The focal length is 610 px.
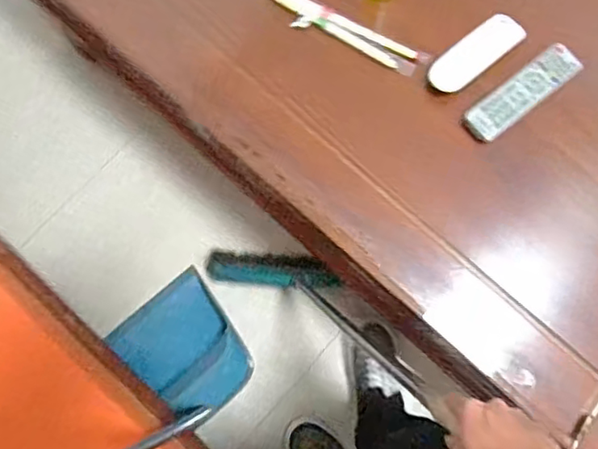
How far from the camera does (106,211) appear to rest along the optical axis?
1378 millimetres

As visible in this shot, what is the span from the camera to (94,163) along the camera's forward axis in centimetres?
136.1

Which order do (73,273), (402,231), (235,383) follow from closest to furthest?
(402,231), (235,383), (73,273)

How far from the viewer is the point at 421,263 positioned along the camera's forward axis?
2.535ft

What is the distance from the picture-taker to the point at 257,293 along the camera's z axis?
1250mm

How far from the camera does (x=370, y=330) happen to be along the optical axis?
115.8 centimetres

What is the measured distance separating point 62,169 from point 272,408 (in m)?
0.69

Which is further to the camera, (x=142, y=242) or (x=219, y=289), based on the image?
(x=142, y=242)

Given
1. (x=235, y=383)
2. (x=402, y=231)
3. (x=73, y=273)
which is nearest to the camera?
(x=402, y=231)

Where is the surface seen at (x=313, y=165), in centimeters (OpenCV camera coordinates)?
(1.9, -7.5, 76.9)

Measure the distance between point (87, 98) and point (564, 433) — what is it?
1.12 meters

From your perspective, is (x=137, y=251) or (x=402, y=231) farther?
(x=137, y=251)

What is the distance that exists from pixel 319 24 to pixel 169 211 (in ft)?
2.33

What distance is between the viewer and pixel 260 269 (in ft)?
4.12

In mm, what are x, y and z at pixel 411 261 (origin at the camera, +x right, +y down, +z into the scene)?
(144, 46, 774)

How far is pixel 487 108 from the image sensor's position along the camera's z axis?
0.76 metres

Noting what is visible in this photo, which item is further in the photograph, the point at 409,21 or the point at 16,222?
the point at 16,222

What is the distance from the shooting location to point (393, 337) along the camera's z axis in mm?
1128

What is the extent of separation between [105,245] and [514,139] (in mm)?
898

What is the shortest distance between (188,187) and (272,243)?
0.24m

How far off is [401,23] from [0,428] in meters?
1.10

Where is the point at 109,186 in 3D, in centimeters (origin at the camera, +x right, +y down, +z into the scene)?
(-41.7, -8.5, 137.2)

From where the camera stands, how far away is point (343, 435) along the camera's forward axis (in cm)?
114.9
